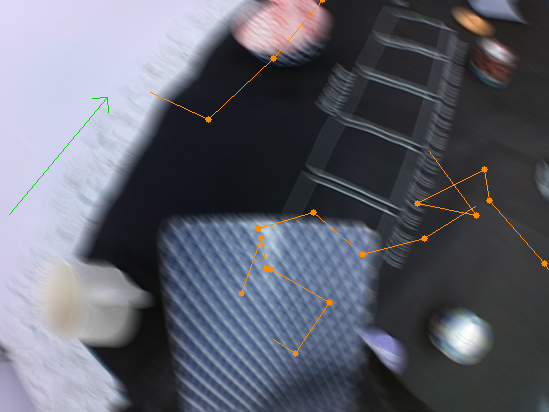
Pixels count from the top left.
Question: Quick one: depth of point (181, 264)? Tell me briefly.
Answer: About 0.070 metres.

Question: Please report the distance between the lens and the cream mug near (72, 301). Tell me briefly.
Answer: 0.296 metres.

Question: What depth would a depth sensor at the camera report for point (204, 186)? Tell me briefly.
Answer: About 0.335 metres.

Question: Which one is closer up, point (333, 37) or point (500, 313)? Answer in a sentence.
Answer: I'd say point (500, 313).

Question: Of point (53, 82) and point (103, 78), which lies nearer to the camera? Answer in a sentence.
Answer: I'd say point (53, 82).

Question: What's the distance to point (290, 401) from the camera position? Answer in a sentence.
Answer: It's about 0.073 metres away.

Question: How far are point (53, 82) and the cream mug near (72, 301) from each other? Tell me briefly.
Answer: Somewhere around 0.324 metres.

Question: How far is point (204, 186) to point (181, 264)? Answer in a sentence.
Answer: My estimate is 0.274 metres.

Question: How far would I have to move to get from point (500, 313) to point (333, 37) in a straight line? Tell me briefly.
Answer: About 0.397 metres apart.

